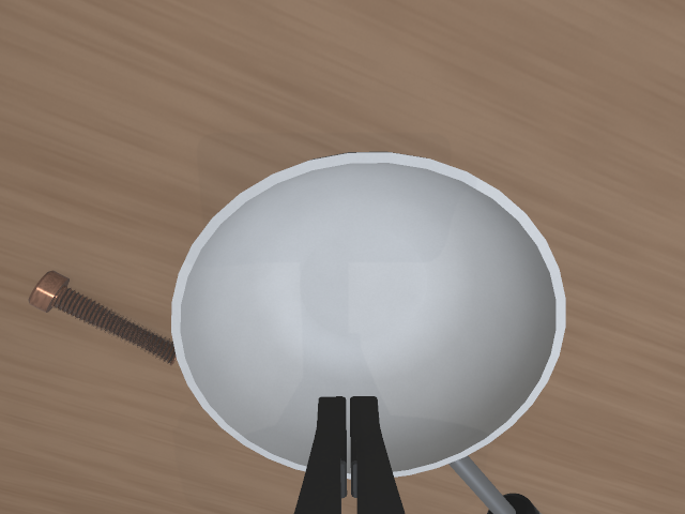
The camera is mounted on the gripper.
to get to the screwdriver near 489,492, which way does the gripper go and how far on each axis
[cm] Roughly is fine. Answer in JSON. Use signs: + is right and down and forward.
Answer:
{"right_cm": 7, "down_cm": 11, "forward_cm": 7}
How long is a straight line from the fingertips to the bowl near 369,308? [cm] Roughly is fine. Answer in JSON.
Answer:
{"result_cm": 8}
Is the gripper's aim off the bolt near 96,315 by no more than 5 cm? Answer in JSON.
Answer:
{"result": false}
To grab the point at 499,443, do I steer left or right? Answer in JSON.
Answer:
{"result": "right"}
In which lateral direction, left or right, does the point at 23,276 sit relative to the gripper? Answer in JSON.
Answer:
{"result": "left"}
